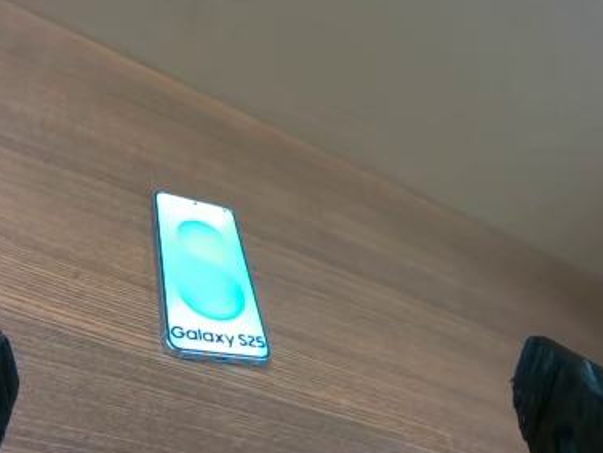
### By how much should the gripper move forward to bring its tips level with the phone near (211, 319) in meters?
0.183 meters

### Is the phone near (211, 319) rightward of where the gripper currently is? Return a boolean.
false

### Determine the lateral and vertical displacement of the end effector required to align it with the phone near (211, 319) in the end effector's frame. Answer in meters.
left: 0.039 meters and down: 0.151 meters

